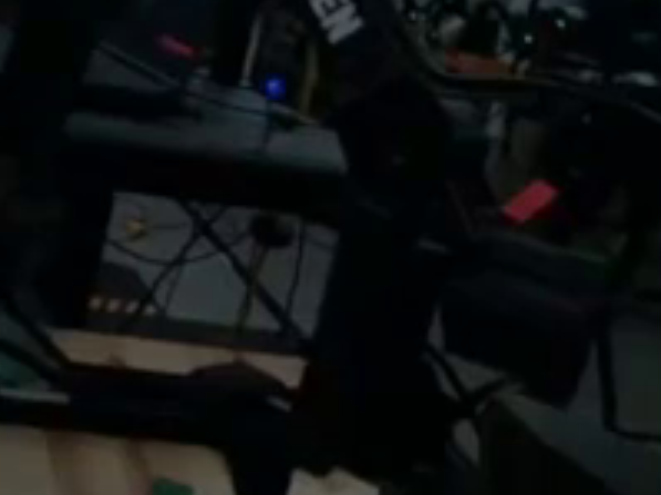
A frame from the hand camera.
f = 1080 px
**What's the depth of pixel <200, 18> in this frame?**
approximately 43.3 in

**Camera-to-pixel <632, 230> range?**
approximately 206.3 in

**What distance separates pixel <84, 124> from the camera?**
approximately 39.4 in

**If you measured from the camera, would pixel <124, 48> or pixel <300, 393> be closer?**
pixel <300, 393>

